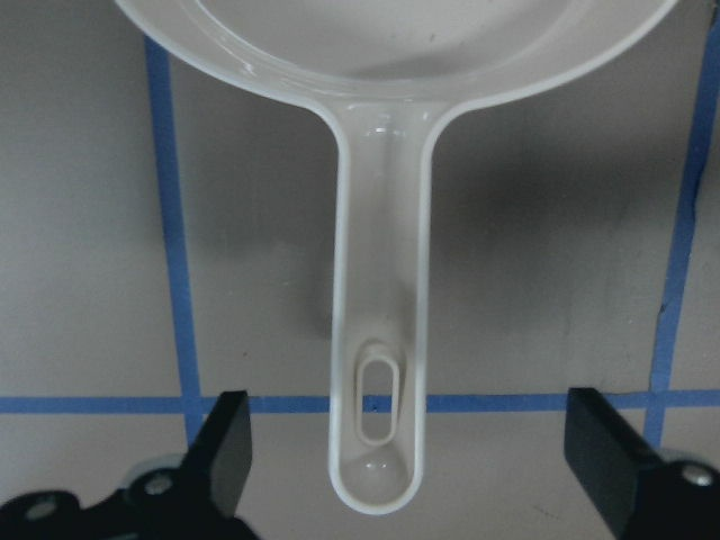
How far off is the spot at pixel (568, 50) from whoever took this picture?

21.8 cm.

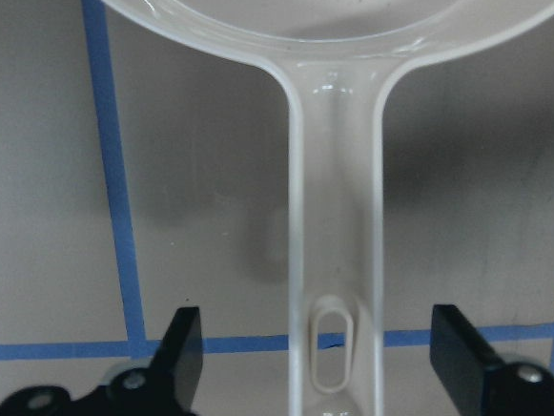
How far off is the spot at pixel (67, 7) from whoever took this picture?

19.8 cm.

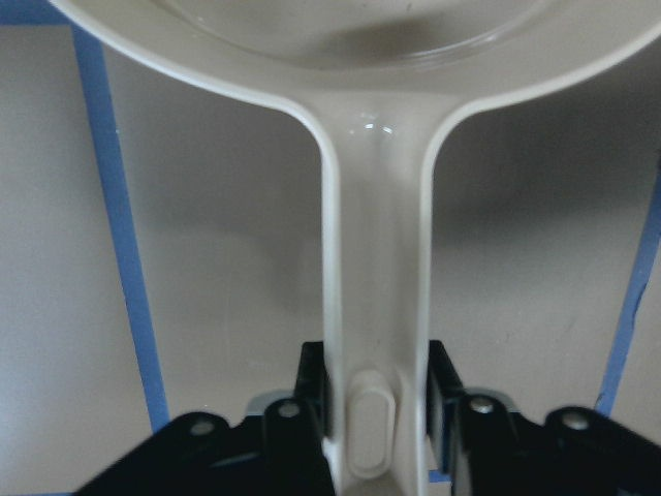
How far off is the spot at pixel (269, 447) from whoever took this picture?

8.7 cm.

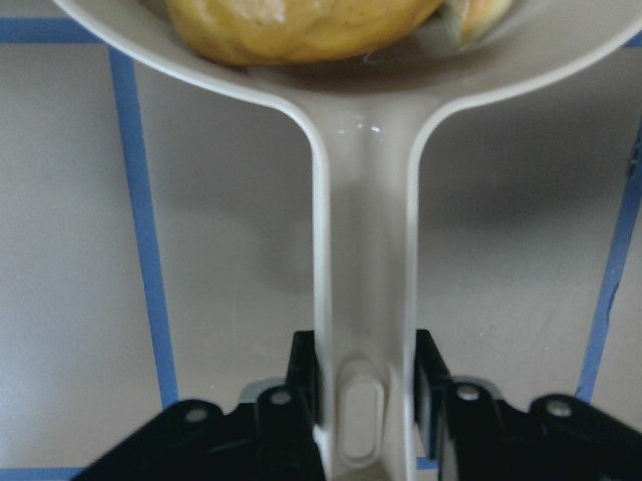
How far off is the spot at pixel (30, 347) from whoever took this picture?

24.4 cm.

